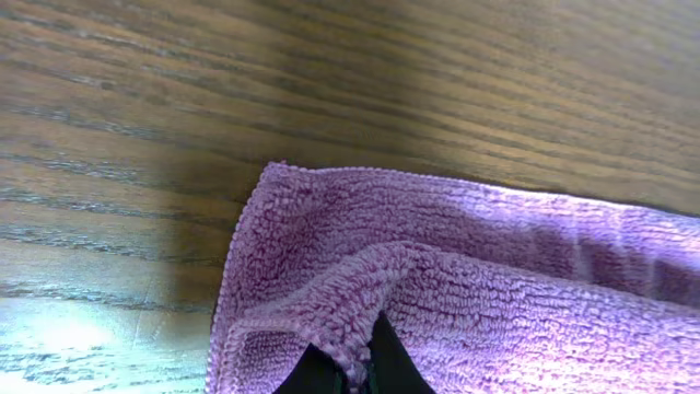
Let me check the distance from the spot at (x=571, y=253) to the spot at (x=152, y=331). [cm] Just the number. -> 16.4
What is the distance between the camera and the spot at (x=226, y=343) in cm? Just the number. -> 10.1
Does the spot at (x=571, y=253) appear closer to the camera than the spot at (x=387, y=190) in this picture? -> no
Give the 3D distance separating the spot at (x=569, y=93) and the spot at (x=3, y=277). [cm] Just the number. -> 21.6
Which one is farther, camera-wise: the spot at (x=671, y=265) or the spot at (x=3, y=277)? -> spot at (x=671, y=265)
what is distance between the spot at (x=671, y=265) and the spot at (x=226, y=343)
[cm] Just the number. -> 21.3
Which has more distance from the camera: the spot at (x=569, y=93) or the spot at (x=152, y=331)? -> spot at (x=569, y=93)
